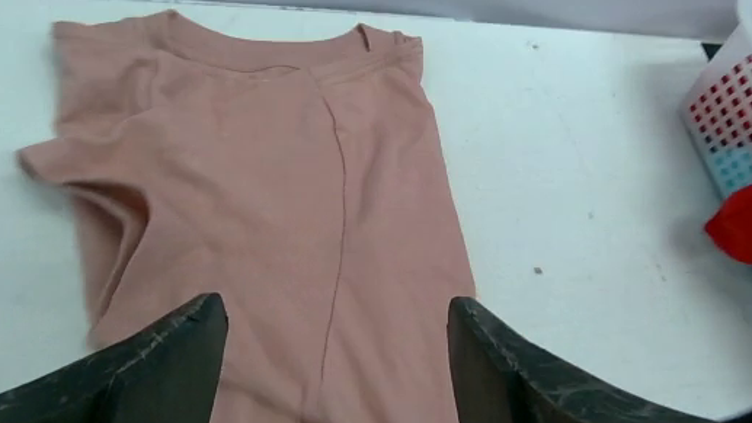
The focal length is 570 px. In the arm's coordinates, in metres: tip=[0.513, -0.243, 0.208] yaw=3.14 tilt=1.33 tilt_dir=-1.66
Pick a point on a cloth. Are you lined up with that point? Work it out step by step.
Cloth: pixel (264, 173)
Going straight down, the gripper lands at: (233, 409)
Error right in the image ≈ 0.006 m
Error up in the image ≈ 0.145 m
Image right, in the arm's axes = (cos(yaw), sin(yaw)) = (cos(3.14), sin(3.14)) = (-1.000, 0.002)
Image up, in the arm's axes = (-sin(yaw), cos(yaw)) = (-0.002, -1.000)
Move = error right × image right + error up × image up = 0.006 × (-1.000, 0.002) + 0.145 × (-0.002, -1.000) = (-0.006, -0.145) m
New position = tip + move = (0.513, -0.243) + (-0.006, -0.145) = (0.507, -0.388) m
Length of the move = √((-0.006)² + (-0.145)²) = 0.145 m
Lined up (within 0.02 m)? 0.145 ≥ 0.02, so no
